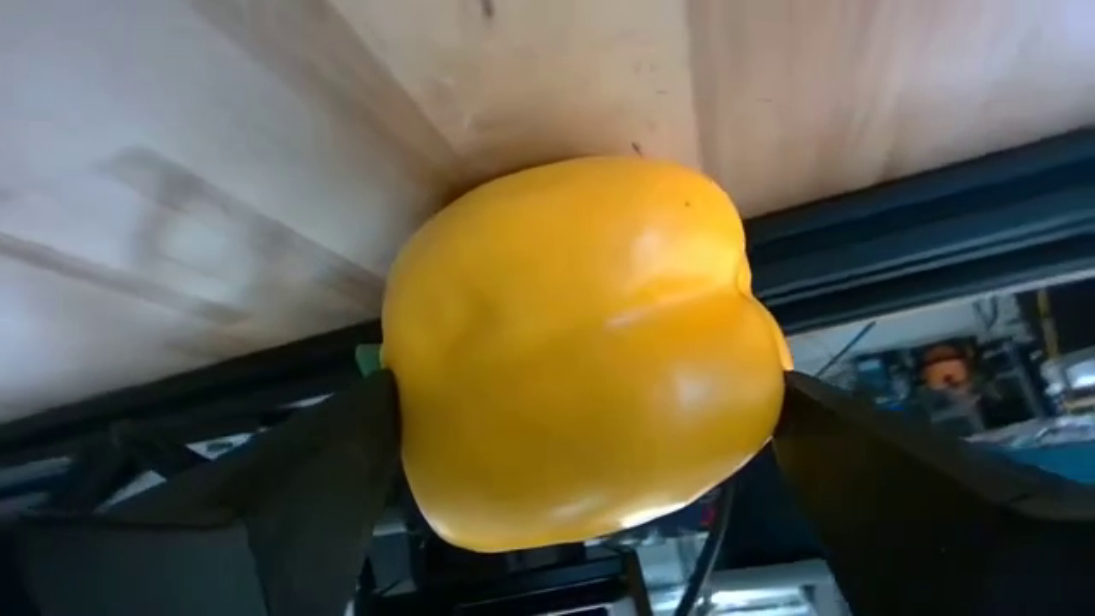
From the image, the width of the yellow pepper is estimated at six centimetres.
